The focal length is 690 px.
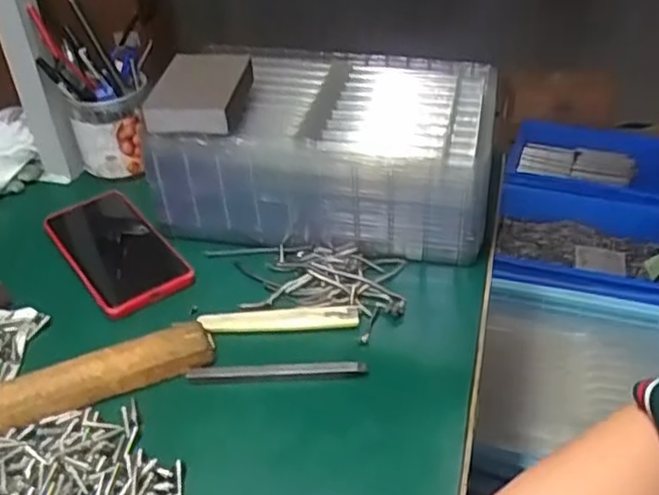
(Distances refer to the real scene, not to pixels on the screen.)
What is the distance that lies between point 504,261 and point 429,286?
905 mm

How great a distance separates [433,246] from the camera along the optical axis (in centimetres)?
55.5

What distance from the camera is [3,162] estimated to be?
2.215ft

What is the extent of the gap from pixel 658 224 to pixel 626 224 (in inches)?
2.73

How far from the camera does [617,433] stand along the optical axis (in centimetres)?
34.7

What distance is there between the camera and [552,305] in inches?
36.14

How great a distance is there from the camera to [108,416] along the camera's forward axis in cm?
45.4

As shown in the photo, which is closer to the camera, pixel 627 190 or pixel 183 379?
pixel 183 379

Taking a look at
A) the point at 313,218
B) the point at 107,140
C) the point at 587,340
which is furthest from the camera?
the point at 587,340

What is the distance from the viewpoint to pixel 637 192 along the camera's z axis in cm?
161.6

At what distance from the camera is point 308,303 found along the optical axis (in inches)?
20.89

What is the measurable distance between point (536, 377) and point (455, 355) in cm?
25.9

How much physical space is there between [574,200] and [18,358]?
4.591 feet

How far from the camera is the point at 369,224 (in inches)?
21.94

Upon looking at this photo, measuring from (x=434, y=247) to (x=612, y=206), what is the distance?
1207mm

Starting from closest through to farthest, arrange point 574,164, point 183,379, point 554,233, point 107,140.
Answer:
point 183,379, point 107,140, point 554,233, point 574,164

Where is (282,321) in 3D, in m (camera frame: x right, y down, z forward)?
(-0.035, 0.056, 0.517)

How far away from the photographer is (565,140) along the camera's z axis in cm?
193.5

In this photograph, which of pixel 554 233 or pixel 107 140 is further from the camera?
pixel 554 233

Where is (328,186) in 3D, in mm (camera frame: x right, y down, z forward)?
(-1, -48, 537)

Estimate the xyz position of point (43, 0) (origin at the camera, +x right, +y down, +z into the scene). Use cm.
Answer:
(-78.0, -67.5, 187.4)

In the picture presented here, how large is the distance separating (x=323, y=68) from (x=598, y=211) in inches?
46.47

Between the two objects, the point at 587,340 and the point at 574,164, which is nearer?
the point at 587,340
